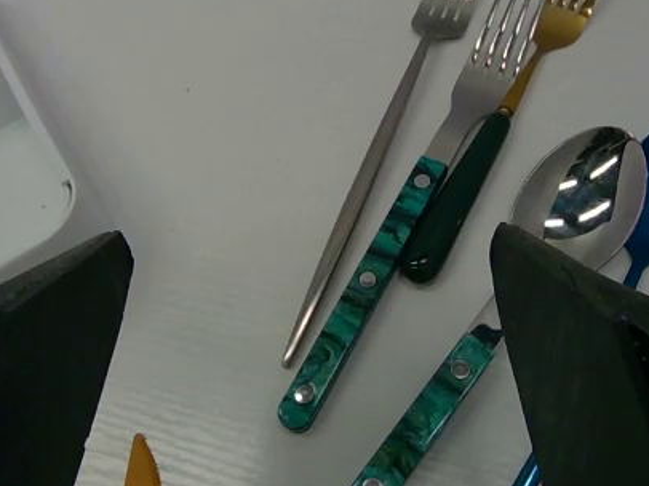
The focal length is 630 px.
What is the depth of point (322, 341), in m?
0.220
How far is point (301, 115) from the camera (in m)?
0.288
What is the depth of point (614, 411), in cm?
8.5
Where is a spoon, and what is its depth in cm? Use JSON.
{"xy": [581, 199], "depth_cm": 22.6}
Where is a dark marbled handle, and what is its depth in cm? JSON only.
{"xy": [301, 405], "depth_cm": 20.9}
